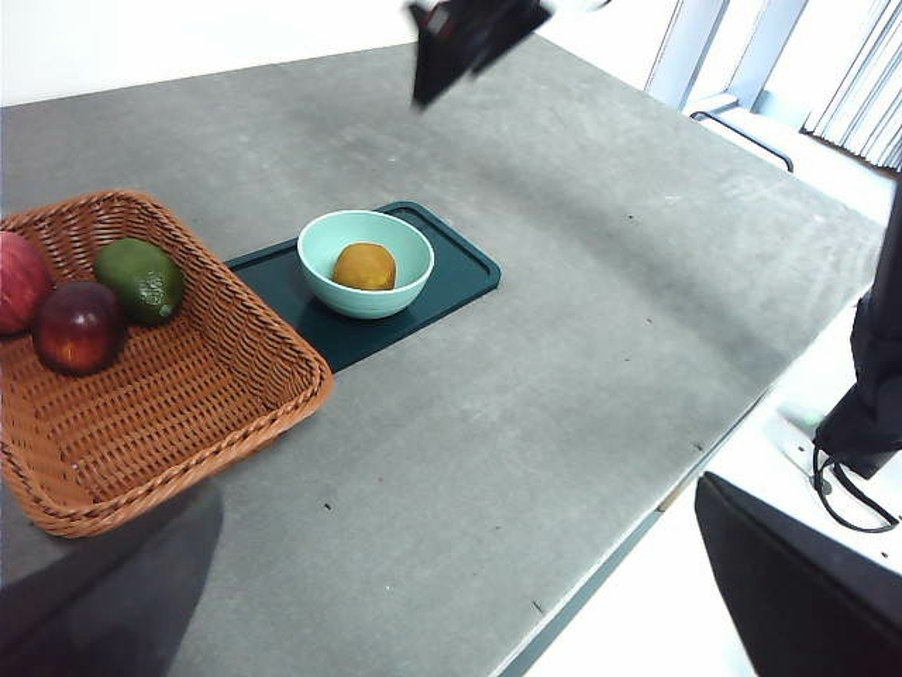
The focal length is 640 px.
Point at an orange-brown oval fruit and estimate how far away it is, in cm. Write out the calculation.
Pixel: (364, 267)
Opposite edges: (334, 266), (395, 266)
Size in pixels = 395 - 334 = 61 px
Real size: about 5.4 cm
Distance from the camera = focal length * real size / size in pixels = 640 * 5.4 / 61 = 56.7 cm
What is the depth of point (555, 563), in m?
0.451
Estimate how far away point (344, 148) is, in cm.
79.6
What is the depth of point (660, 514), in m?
0.503
